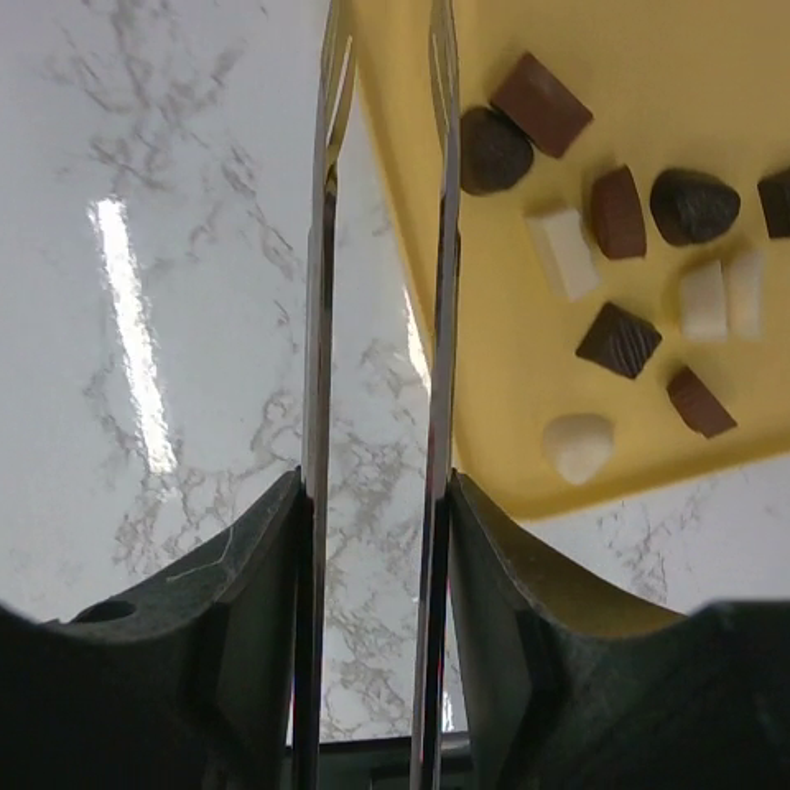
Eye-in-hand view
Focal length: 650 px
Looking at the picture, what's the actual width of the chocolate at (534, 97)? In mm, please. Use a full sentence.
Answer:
Measured across, the chocolate at (534, 97) comes to 21 millimetres.
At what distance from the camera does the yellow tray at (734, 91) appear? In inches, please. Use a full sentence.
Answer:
The distance between the lens and the yellow tray at (734, 91) is 10 inches.
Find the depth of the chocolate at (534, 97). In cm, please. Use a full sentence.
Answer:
The distance from the camera to the chocolate at (534, 97) is 24 centimetres.
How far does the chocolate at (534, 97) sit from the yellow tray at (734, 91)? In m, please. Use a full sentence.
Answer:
A straight line from the yellow tray at (734, 91) to the chocolate at (534, 97) would be 0.09 metres long.
